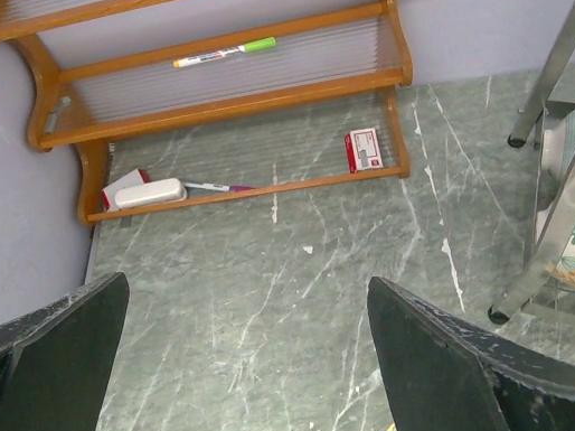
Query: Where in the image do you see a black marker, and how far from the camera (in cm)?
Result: not in view
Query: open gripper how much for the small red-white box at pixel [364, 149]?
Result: 4.6 cm
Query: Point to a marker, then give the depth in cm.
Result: [223, 54], 59.6 cm
